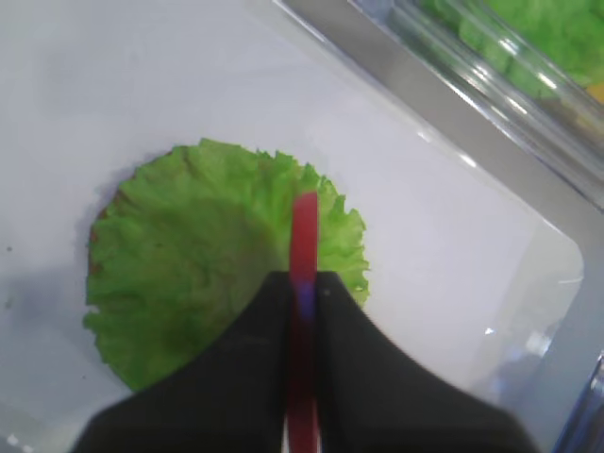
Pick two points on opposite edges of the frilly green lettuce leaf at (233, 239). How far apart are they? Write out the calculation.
Physical span ~ 11.0 cm
Opposite edges: (87, 294), (344, 199)
Span in pixels = sqrt((344 - 87)**2 + (294 - 199)**2) = 274 px
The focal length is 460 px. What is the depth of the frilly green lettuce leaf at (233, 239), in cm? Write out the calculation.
Depth = focal length * physical span / span in pixels = 460 * 11.0 / 274 = 18.5 cm
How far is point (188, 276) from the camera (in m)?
0.189
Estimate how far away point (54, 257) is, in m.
0.194
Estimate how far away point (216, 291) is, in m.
0.192
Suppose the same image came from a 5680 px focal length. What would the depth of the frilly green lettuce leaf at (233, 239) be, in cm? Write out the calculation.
Depth = focal length * physical span / span in pixels = 5680 * 11.0 / 274 = 228.0 cm
